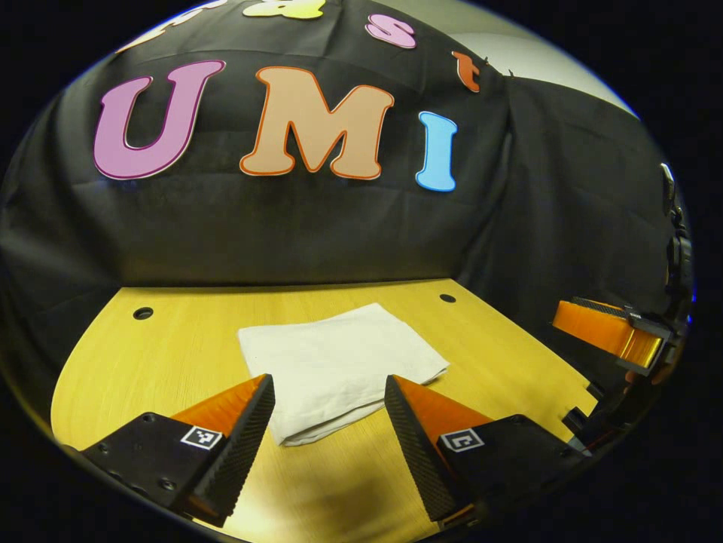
less depth (the spot at (484,289) vs the spot at (315,363))	the spot at (315,363)
less depth (the spot at (356,304) vs the yellow wooden table at (170,354))	the yellow wooden table at (170,354)
less depth (the white trousers at (336,362) vs the spot at (543,308))	the white trousers at (336,362)
less depth (the spot at (334,286) vs the spot at (398,117))	the spot at (398,117)
distance from the white trousers at (336,362) to the yellow wooden table at (170,354)	12.2 in
the spot at (334,166) / the spot at (315,363) distance	17.3 in
